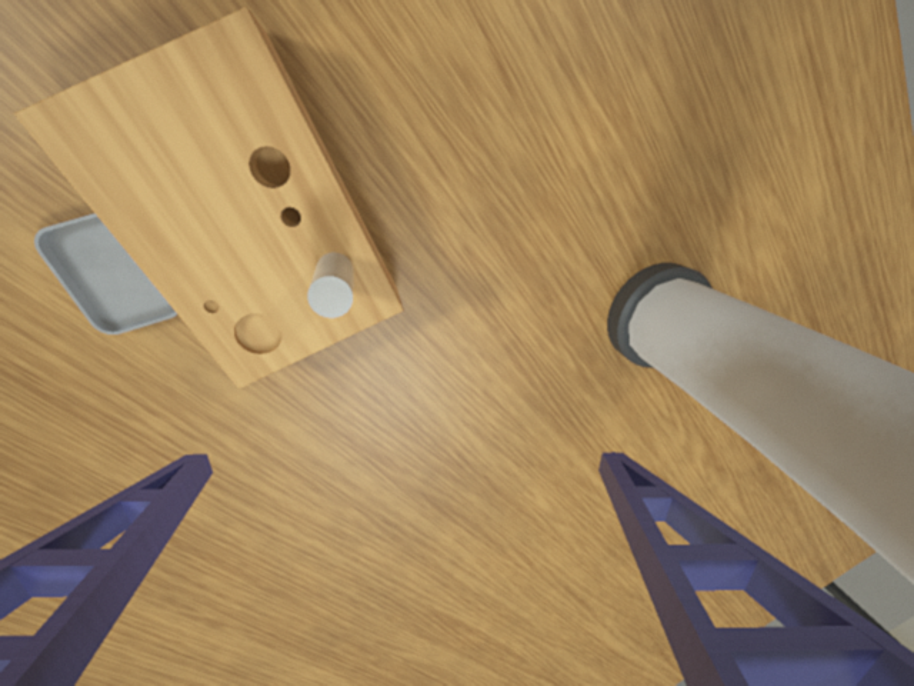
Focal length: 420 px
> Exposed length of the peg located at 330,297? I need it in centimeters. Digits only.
5.1
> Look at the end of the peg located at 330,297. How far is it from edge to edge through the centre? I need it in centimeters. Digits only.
2.1
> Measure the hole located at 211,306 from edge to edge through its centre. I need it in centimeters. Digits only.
0.8
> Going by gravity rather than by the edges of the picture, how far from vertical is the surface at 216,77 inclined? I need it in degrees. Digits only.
90
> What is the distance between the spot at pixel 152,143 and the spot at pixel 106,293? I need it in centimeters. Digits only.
11.7
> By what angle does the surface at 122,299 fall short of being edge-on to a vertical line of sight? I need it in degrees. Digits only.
90
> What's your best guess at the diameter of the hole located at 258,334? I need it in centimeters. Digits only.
2.7
